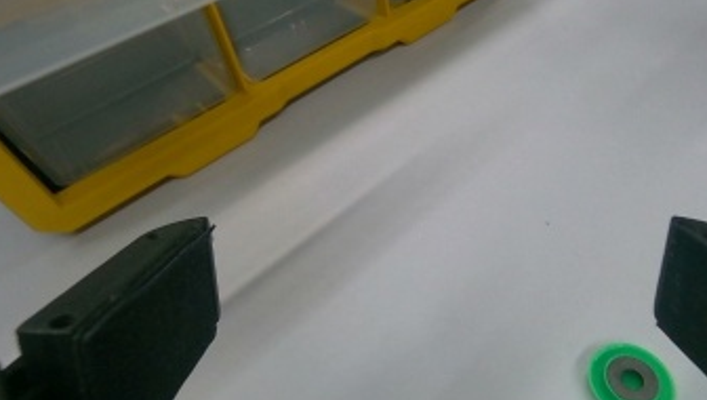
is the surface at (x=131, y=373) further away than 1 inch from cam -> yes
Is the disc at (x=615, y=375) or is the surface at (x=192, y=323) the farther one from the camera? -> disc at (x=615, y=375)
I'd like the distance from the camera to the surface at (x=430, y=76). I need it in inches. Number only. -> 12.4
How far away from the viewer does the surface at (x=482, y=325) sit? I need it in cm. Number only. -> 18.9
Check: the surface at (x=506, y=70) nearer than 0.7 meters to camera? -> yes
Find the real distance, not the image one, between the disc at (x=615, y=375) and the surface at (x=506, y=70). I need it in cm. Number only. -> 21.1
